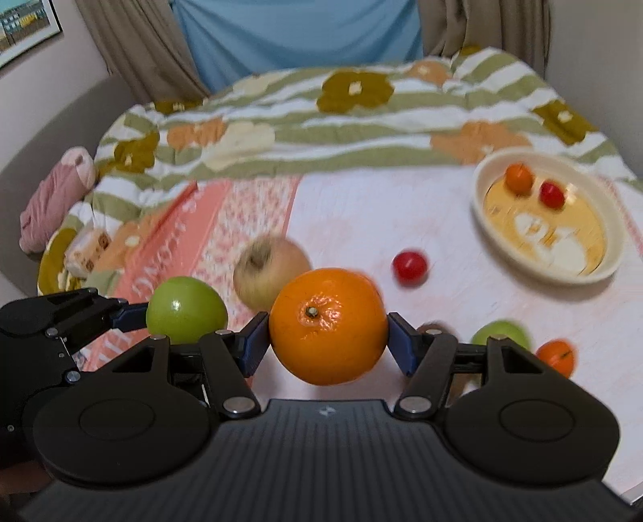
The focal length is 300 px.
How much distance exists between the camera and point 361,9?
108.4 centimetres

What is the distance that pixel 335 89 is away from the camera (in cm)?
92.3

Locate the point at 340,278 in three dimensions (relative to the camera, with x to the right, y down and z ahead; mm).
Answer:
(6, 13, 126)

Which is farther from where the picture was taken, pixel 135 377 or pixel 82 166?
pixel 82 166

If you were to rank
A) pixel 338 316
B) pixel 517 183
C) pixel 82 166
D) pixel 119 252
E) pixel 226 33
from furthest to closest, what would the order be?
1. pixel 226 33
2. pixel 82 166
3. pixel 119 252
4. pixel 517 183
5. pixel 338 316

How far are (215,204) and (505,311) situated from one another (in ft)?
1.276

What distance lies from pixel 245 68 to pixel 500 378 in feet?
5.553

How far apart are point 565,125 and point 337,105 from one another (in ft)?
2.427

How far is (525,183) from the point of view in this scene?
287 mm

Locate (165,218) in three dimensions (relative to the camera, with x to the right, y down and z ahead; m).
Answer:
(-0.224, -0.043, 0.375)

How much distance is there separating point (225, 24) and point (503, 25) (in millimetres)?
1343

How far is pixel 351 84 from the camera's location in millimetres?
900

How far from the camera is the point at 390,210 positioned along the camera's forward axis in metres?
0.337

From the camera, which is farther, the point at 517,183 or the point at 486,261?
the point at 517,183

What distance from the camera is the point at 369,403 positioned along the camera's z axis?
0.059 meters

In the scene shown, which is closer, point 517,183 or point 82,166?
point 517,183

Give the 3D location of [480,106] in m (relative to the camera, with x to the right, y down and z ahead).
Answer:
(0.455, -0.420, 0.721)

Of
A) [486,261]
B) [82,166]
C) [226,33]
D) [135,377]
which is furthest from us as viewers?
[226,33]

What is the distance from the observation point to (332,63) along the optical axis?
131.0 centimetres

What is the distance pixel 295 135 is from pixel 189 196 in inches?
18.82

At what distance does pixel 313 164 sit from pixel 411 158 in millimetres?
249

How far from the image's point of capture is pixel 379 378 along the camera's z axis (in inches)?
8.87

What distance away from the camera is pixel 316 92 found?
95.2cm
